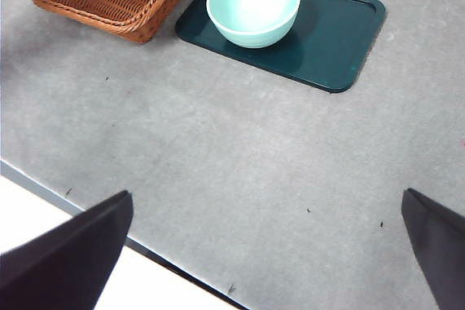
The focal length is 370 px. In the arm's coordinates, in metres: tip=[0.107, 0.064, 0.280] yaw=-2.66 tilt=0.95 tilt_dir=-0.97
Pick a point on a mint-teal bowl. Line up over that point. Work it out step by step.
Mint-teal bowl: at (252, 4)
Where the gripper would land: (309, 296)
Error right in the image ≈ -0.057 m
Error up in the image ≈ 0.362 m
Image right, in the arm's axes = (cos(yaw), sin(yaw)) = (cos(-2.66), sin(-2.66)) = (-0.886, -0.463)
Image up, in the arm's axes = (-sin(yaw), cos(yaw)) = (0.463, -0.886)
Move = error right * image right + error up * image up = -0.057 * (-0.886, -0.463) + 0.362 * (0.463, -0.886) = (0.218, -0.294) m
New position = tip + move = (0.107, 0.064) + (0.218, -0.294) = (0.325, -0.230) m
Distance to move = sqrt(0.218^2 + (-0.294)^2) = 0.366 m
Lined up already (within 0.02 m)? 0.366 >= 0.02, so no
